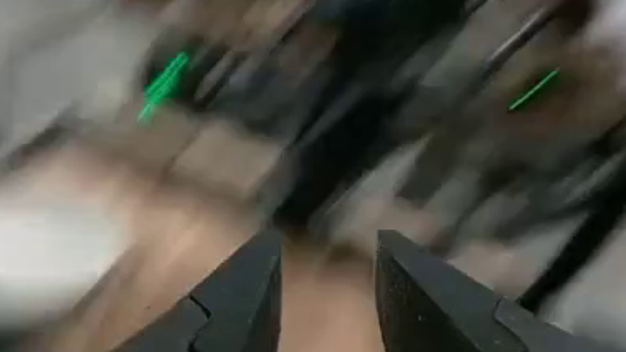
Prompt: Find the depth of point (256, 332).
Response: Roughly 2.7 in from the viewpoint.

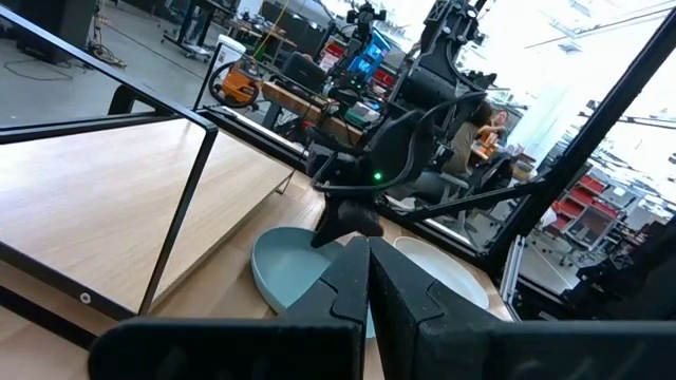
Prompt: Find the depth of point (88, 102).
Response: Roughly 105.7 in from the viewpoint.

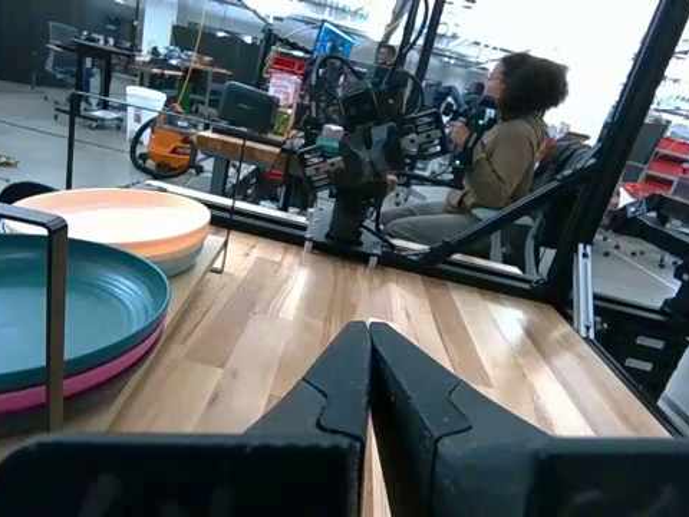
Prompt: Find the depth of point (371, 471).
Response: Roughly 13.1 in from the viewpoint.

